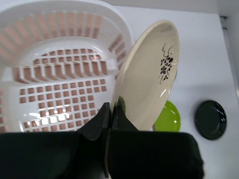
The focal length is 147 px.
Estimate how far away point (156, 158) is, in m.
0.03
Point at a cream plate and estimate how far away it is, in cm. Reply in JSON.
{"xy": [149, 76], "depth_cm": 19.5}
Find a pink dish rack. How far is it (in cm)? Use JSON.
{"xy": [56, 74], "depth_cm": 38.0}
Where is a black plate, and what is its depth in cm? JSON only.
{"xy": [210, 119], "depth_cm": 55.0}
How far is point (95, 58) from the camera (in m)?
0.46
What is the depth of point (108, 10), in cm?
32.1
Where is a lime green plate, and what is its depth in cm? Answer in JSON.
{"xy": [169, 117], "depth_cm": 50.1}
